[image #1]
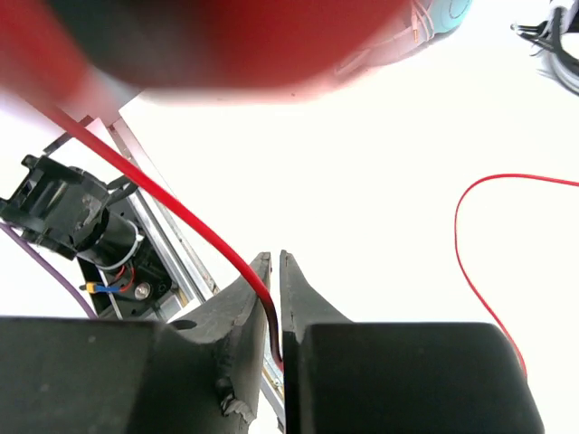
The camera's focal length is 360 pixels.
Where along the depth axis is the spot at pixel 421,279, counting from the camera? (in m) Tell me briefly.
Roughly 0.315 meters.

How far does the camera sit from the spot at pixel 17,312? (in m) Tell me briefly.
I'd estimate 0.457 meters.

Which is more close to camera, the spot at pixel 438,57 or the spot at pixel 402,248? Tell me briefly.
The spot at pixel 402,248 sits closer.

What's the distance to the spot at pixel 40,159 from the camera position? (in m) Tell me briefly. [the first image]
About 0.313 meters.

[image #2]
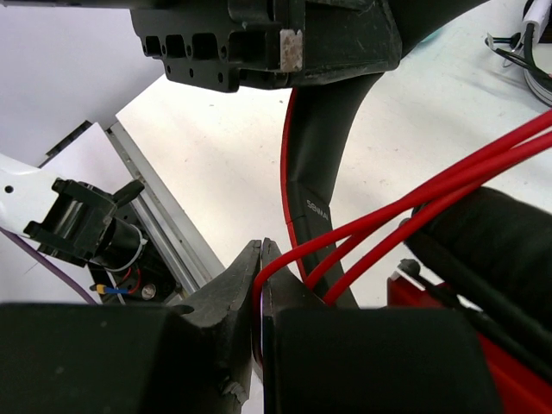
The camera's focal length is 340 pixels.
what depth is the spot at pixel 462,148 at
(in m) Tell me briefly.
Around 0.370 meters.

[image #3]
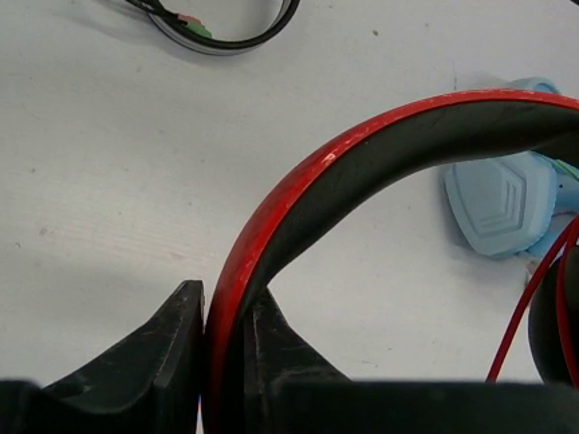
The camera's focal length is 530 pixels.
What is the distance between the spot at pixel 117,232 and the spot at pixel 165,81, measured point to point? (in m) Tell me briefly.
About 0.132 meters, straight-line.

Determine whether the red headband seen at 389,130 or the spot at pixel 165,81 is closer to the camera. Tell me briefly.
The red headband seen at 389,130.

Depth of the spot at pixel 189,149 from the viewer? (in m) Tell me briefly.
It's about 0.430 meters away.

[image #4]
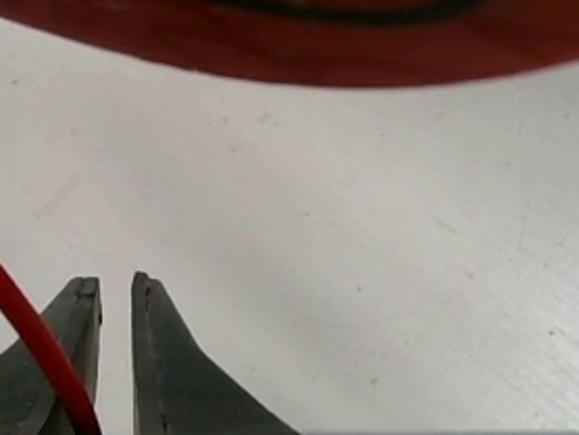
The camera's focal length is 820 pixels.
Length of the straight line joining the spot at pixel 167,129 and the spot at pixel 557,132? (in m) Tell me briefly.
roughly 0.182 meters

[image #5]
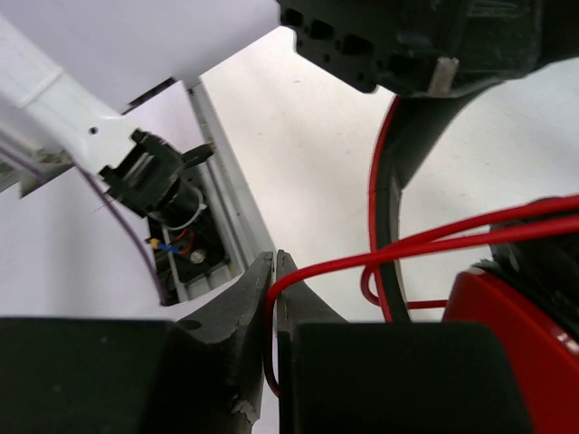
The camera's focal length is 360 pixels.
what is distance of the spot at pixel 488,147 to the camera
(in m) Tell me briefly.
The camera is 0.377 meters from the spot at pixel 488,147.

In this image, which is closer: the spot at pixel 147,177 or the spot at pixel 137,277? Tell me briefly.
The spot at pixel 147,177 is closer.

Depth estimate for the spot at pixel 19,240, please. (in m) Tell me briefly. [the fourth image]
The spot at pixel 19,240 sits about 0.380 meters away.

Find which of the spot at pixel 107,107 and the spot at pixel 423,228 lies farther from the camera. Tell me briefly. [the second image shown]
Farther: the spot at pixel 107,107

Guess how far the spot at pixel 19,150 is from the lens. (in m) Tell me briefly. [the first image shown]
Looks like 0.584 meters.

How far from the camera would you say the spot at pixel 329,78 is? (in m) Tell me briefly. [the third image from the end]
It's about 0.509 meters away.

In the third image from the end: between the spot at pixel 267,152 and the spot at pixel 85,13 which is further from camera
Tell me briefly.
It's the spot at pixel 267,152.

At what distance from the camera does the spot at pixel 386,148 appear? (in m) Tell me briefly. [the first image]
0.394 meters, roughly.

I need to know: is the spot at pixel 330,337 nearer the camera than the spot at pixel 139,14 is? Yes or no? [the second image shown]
Yes

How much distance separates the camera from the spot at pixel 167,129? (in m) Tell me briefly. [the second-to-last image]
Looks like 0.410 meters.

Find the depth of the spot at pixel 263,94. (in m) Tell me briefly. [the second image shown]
Maybe 0.509 meters.

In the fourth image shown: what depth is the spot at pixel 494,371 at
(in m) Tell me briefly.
Estimated at 0.335 meters.

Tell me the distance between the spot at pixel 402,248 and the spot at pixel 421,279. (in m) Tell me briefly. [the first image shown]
approx 0.034 meters

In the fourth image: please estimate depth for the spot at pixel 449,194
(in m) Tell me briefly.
About 0.379 meters from the camera.

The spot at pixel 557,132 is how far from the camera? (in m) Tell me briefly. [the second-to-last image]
Approximately 0.393 meters.

